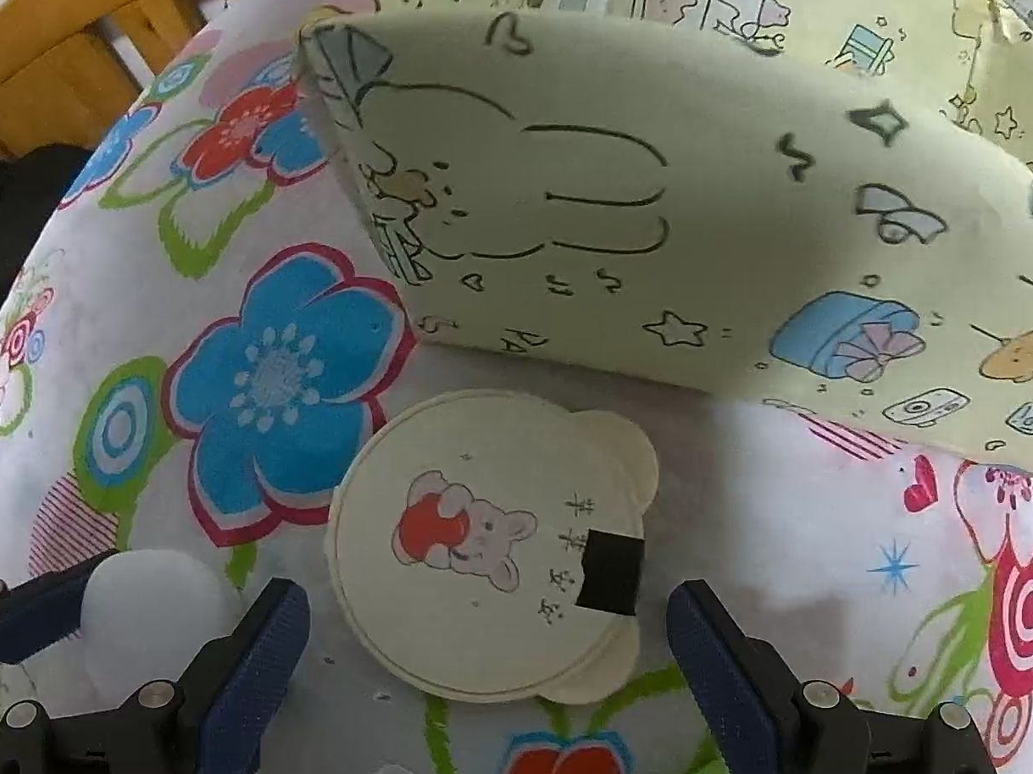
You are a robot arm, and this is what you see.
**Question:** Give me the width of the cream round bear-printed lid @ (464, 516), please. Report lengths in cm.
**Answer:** Something like 6.1cm.

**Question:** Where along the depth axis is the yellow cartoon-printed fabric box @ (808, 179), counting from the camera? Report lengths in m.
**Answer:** Estimated at 0.051m.

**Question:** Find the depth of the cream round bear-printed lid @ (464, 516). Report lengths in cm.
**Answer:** Maybe 12.1cm.

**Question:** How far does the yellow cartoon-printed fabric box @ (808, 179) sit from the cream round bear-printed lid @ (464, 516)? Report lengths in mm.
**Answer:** Best guess: 98mm.

